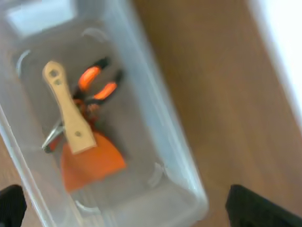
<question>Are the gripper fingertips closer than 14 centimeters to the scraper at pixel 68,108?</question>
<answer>No.</answer>
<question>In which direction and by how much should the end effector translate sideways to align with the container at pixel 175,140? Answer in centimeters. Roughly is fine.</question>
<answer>Right 9 centimeters.</answer>
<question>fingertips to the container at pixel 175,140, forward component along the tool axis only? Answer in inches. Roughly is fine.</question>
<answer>Roughly 10 inches.</answer>
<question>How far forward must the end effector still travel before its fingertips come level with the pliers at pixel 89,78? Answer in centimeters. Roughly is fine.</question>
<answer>Roughly 27 centimeters.</answer>
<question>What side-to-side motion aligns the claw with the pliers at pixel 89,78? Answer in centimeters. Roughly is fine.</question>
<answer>Left 6 centimeters.</answer>
